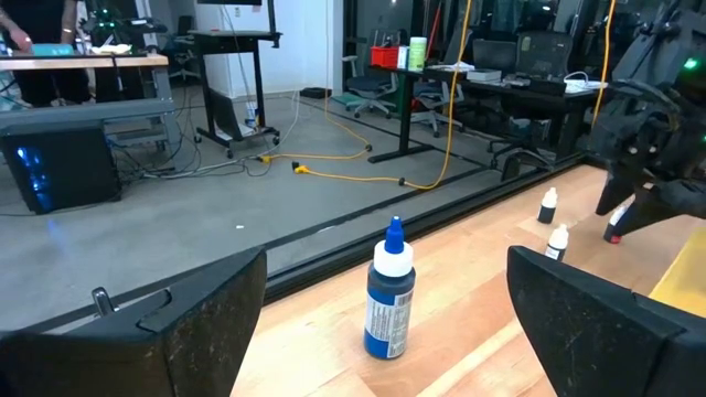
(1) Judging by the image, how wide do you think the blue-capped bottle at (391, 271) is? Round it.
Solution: 3 cm
